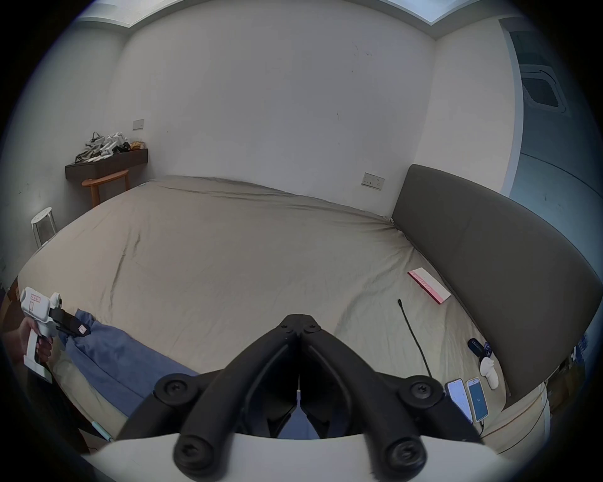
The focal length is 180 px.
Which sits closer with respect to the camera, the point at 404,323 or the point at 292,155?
the point at 404,323

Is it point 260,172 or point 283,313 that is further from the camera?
point 260,172

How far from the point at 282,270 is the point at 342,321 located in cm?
24.1

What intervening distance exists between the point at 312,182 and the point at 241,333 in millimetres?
1161

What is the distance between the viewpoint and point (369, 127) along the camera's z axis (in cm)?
106.1

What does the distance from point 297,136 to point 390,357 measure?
1.31 meters

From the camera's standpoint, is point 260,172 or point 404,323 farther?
point 260,172

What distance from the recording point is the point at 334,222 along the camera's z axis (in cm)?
101.3

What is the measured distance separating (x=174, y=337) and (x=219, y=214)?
620mm

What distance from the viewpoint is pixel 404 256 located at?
2.732ft

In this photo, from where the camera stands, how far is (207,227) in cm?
66.8

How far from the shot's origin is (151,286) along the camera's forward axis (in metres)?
0.36

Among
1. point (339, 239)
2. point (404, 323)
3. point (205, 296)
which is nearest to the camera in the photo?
point (205, 296)

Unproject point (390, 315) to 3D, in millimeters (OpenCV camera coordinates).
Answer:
(273, 226, 473)

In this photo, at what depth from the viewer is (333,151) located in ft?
3.82

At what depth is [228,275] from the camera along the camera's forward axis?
1.579ft

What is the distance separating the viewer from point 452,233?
0.69 metres

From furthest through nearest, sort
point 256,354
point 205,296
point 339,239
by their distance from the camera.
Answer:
1. point 339,239
2. point 205,296
3. point 256,354

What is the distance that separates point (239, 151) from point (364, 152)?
0.93 m

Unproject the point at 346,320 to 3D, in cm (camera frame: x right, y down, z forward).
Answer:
(11.9, 20.9, 43.4)

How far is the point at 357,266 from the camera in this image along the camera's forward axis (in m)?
0.67

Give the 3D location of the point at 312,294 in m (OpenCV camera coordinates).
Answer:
(0.031, 0.152, 0.494)

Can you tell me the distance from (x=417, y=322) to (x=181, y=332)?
0.66m
